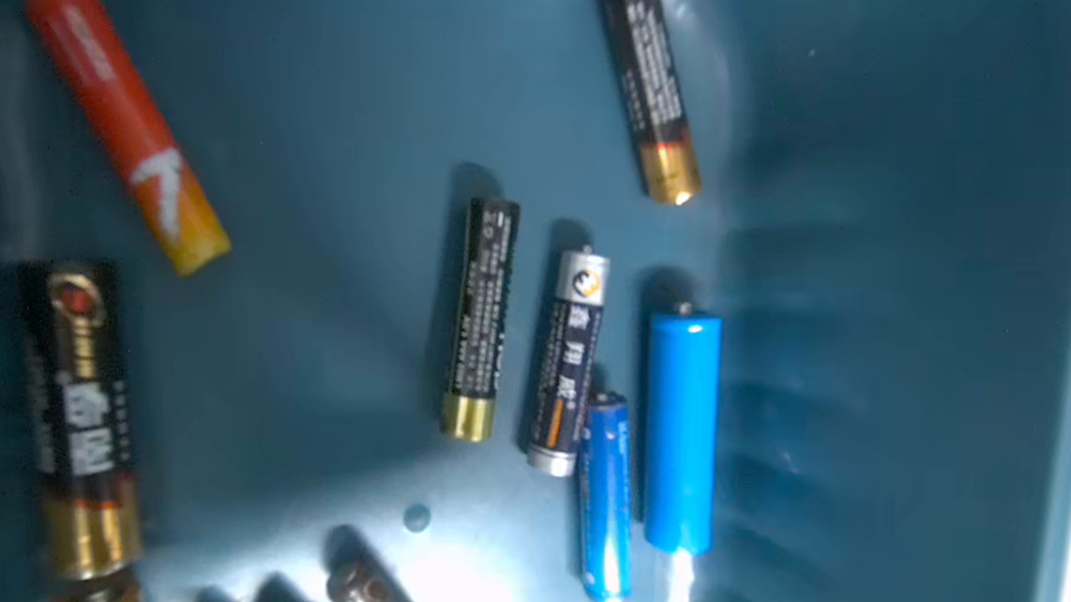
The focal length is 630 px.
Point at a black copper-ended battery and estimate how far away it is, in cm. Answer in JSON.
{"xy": [83, 472], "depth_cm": 10.3}
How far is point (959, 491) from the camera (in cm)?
9.9
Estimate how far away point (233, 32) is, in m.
0.11
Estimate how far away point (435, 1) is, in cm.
11.6
